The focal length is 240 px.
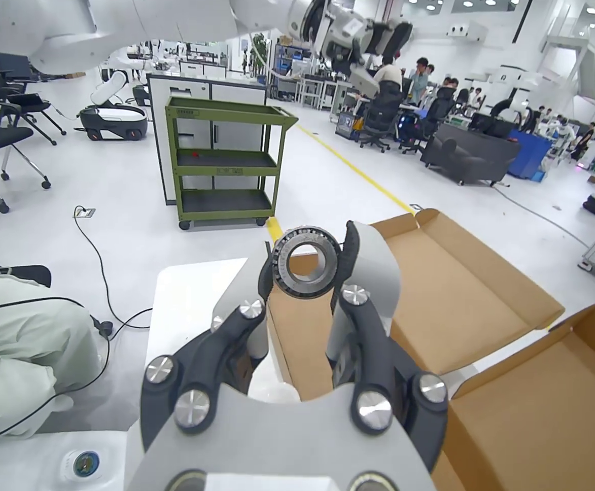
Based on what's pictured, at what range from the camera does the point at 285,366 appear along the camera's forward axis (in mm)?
370

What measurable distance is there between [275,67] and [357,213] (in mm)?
4038

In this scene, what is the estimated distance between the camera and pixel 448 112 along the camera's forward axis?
118.38 inches

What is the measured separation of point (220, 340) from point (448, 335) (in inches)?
17.81

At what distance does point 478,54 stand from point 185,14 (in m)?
6.454

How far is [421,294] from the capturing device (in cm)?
47.0

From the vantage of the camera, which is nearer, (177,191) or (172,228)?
(177,191)

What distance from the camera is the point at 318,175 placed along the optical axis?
2.479 m

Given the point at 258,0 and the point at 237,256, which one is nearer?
the point at 258,0

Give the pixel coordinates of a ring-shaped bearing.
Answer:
[303,289]

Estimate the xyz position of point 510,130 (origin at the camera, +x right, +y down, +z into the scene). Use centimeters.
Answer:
(231.8, -125.5, 246.9)

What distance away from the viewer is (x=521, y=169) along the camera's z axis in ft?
10.537

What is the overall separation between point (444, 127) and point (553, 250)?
1.745 metres

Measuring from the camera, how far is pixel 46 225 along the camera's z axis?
141.1 centimetres

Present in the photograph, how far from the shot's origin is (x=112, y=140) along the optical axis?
102.29 inches

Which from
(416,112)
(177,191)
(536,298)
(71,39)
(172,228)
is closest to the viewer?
(71,39)

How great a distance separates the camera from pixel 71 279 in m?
1.149

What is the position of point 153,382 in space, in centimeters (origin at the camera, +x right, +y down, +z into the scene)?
(-4.2, 3.9, 6.7)
